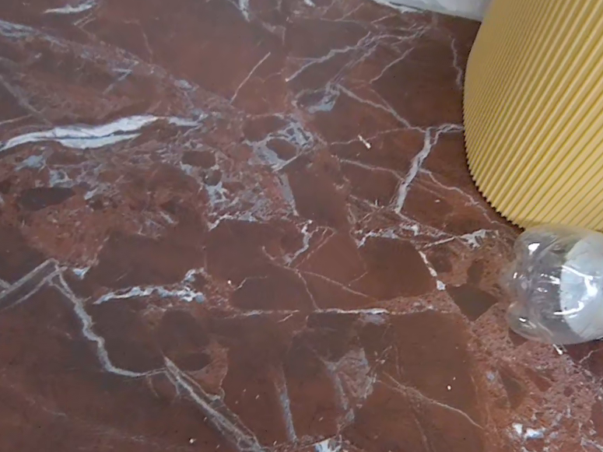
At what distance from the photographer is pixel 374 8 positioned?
0.460m

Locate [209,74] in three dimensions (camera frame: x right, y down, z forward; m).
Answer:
(-0.062, -0.094, 0.384)

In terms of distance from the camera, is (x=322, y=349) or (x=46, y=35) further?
(x=46, y=35)

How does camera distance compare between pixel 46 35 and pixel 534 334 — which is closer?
pixel 534 334

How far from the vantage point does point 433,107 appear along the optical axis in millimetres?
405

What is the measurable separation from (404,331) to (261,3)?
274mm

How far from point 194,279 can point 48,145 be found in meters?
0.120

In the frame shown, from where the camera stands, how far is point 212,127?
1.171 feet

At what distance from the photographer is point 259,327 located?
11.05 inches

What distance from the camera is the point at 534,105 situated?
305 millimetres

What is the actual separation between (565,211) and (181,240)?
23.4 cm

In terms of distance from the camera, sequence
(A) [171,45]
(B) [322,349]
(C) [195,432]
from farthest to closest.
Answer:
(A) [171,45] > (B) [322,349] > (C) [195,432]

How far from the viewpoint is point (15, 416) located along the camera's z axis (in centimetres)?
23.8

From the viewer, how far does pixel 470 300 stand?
0.312 metres

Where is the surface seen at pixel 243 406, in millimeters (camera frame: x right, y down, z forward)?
(-28, 85, 255)

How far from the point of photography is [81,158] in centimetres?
32.7

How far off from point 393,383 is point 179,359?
0.113 metres

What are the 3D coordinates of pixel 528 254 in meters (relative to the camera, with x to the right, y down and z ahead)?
(0.125, 0.016, 0.282)

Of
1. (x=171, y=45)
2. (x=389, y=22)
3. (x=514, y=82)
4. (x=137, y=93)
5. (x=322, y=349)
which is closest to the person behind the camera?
(x=322, y=349)

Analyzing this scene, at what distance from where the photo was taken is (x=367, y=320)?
0.293 m

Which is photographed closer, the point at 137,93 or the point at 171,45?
the point at 137,93

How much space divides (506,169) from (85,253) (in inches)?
10.05

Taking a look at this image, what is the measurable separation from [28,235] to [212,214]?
98mm
